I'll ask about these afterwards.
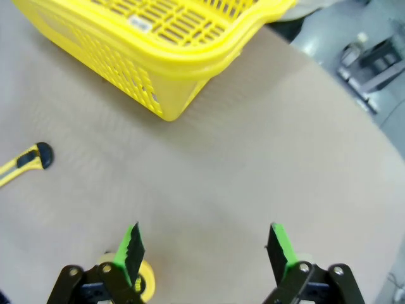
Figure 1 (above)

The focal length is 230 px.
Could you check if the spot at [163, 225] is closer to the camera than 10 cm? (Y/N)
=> N.
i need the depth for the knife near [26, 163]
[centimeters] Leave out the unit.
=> 23.1
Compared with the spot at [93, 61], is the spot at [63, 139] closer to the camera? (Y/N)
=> N.
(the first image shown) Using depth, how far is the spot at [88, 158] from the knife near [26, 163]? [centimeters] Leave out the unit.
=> 9.0
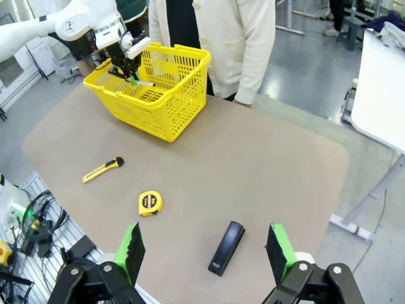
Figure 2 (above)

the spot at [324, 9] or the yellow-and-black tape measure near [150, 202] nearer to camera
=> yellow-and-black tape measure near [150, 202]
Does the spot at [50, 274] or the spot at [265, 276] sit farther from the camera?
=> spot at [50, 274]
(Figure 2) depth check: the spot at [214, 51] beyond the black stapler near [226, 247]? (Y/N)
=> Y.
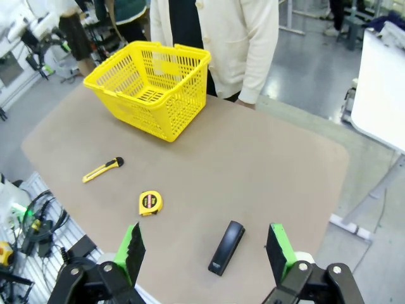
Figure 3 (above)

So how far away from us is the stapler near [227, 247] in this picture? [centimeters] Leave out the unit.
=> 43.3
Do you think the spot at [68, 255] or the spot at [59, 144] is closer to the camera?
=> spot at [68, 255]
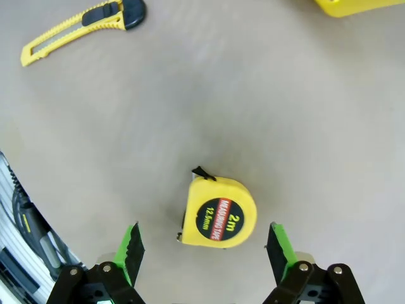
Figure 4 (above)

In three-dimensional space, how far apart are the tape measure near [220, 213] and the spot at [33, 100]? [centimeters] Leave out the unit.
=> 21.6
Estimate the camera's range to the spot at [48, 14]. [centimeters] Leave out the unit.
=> 16.5
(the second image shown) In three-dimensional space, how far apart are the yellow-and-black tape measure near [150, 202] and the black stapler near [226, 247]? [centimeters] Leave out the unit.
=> 22.2
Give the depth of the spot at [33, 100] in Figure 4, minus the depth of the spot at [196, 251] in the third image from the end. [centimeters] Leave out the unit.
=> -29.5
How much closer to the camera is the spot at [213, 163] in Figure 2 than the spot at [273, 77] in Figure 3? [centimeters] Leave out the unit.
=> 162.4
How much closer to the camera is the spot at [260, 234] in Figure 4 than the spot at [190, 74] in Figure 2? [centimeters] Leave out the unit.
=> 34.5
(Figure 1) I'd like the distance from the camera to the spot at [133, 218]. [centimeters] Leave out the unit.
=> 25.3
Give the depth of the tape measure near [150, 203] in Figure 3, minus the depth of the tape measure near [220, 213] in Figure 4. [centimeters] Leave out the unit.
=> 37.1
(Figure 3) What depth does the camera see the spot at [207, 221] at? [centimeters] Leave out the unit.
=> 52.1
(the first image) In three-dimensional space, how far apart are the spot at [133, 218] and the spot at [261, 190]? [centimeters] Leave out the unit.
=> 16.1
